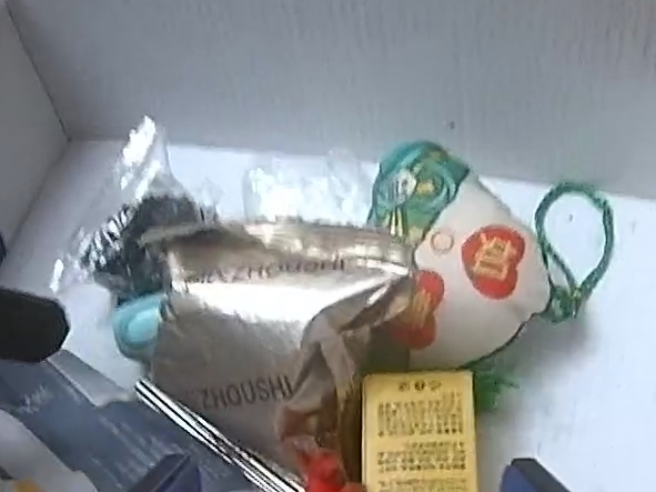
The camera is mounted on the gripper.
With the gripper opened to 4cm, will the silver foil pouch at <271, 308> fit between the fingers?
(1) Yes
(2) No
2

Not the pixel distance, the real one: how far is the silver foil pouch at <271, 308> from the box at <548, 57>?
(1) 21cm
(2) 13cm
2

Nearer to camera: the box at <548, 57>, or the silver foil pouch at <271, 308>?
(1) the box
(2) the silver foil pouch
2

